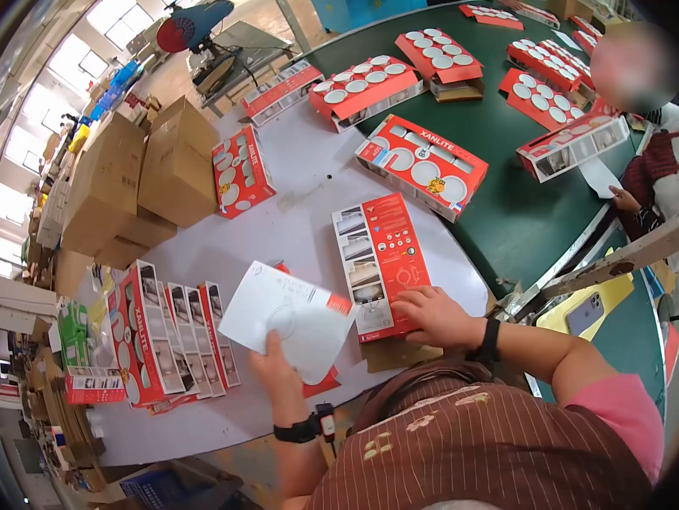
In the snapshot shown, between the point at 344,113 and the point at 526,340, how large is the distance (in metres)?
0.736

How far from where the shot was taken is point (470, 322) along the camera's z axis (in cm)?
37.1

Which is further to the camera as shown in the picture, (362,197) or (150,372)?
(362,197)

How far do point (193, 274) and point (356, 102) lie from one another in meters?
0.795

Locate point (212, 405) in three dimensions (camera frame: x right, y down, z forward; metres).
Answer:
(-0.383, 0.459, 0.632)

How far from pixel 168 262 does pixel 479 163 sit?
3.630ft

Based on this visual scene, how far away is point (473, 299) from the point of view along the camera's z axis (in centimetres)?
56.1

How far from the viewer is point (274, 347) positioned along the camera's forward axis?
1.266 ft

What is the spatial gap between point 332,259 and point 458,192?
35.8 cm

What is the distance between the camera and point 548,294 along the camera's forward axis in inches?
19.45

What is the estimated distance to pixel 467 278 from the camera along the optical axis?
0.580 meters

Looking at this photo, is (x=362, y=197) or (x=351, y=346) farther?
(x=362, y=197)

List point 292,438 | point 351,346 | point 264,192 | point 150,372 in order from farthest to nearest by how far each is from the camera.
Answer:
point 264,192 > point 351,346 > point 150,372 > point 292,438

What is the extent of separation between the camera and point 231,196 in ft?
2.462

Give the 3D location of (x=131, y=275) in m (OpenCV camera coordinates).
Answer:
(-0.479, 0.043, 0.461)

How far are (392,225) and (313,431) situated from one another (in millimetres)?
457

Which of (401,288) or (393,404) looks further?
(401,288)

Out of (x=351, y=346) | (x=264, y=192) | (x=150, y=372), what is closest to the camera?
(x=150, y=372)

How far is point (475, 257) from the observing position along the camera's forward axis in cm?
58.1

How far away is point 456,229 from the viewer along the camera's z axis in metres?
0.614

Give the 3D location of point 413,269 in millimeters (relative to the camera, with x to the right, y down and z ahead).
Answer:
(161, 31, 555)

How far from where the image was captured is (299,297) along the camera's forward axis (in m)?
0.429

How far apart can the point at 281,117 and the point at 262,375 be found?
0.881m
